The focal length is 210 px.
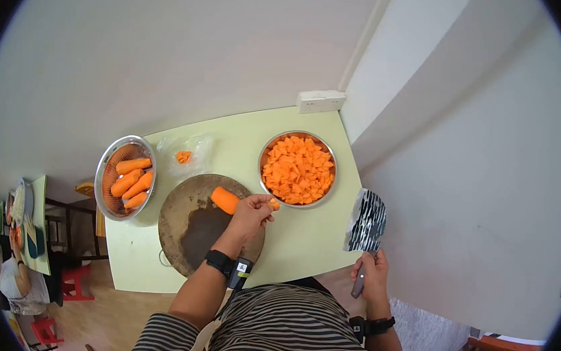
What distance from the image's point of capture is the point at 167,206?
561 millimetres

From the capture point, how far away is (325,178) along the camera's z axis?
624 millimetres

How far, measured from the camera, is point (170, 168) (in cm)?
58.2

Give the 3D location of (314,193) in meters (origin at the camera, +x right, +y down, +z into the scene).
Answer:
(0.101, 0.053, 0.607)

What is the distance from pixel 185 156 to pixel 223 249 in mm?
378

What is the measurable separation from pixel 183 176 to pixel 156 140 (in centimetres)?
15.0

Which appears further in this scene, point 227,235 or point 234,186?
point 234,186

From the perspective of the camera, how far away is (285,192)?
0.59 m

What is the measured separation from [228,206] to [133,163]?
391mm

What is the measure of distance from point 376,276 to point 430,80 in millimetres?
457

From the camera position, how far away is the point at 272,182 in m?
0.61

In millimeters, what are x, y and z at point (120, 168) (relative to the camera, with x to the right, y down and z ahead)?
(-565, -23, 566)

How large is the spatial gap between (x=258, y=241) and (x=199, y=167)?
0.29 metres

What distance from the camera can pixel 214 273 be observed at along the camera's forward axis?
1.114 feet

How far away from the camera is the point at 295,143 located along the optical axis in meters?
0.65

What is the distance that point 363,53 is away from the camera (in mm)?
467

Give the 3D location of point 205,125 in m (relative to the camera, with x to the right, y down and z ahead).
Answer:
(-0.263, -0.175, 0.673)

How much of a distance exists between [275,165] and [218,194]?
0.19 meters

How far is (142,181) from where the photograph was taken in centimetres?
56.5
